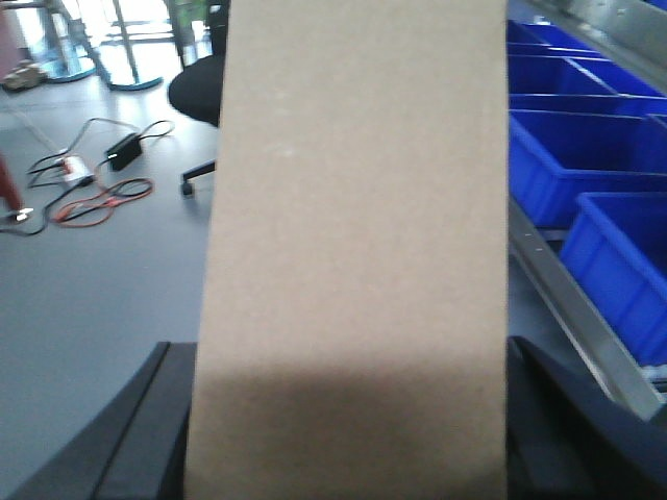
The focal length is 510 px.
**Please give distance of the point at [279, 270] from the tan cardboard box located at [360, 240]. (Unit: cm)**
I get 1.3 cm.

**The tan cardboard box located at [360, 240] vs the point at [99, 384], which is nearer the lens?**
The tan cardboard box located at [360, 240], it seems.

**What's the straight distance from the point at [112, 150] over to the point at [53, 215]? (Unit: cm)**
~34.9 cm

**Estimate the distance between the camera and the point at [112, 150]. (Unit: cm)**
It's about 203.0 cm away.

**Find which of the point at [298, 385] and the point at [53, 215] lies farther from the camera.**
Looks like the point at [53, 215].

**What's the camera depth reading for the point at [393, 275]? (Unit: cm)**
Approximately 8.0 cm.

